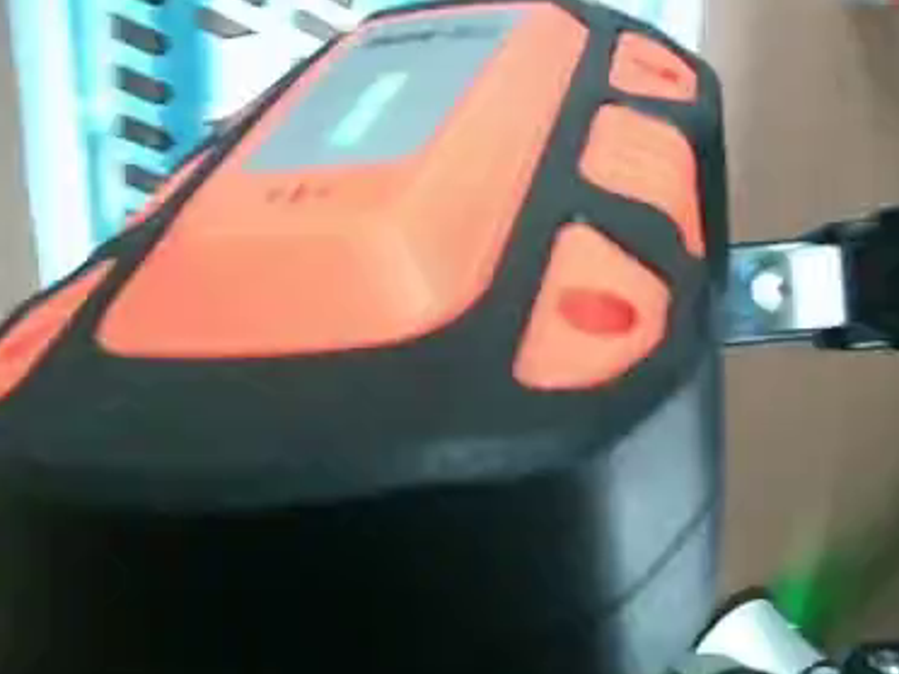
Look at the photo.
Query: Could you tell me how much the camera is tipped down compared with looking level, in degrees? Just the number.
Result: 49
